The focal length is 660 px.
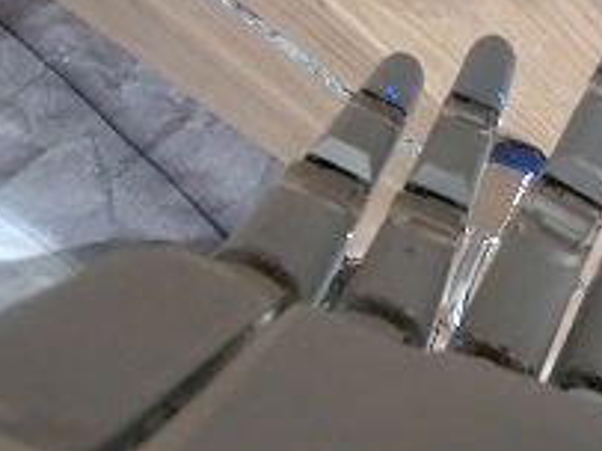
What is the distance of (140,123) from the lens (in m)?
0.593

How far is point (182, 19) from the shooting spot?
410mm

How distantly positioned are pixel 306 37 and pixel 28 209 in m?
0.335

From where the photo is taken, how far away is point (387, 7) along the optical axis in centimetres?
23.9

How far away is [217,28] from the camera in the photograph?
38.4 cm

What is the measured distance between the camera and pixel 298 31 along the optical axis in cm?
31.6

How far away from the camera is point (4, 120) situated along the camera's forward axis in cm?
56.5

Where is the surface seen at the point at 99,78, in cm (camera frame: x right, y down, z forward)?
(-14.1, -10.5, 57.9)

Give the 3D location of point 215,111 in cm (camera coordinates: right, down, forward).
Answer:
(-6.2, -8.6, 58.5)

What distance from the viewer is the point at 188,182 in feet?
1.989

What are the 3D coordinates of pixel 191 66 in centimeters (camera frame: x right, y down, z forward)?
(-6.7, -10.0, 49.5)

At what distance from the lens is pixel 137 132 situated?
593 mm

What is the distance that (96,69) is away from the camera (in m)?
0.577
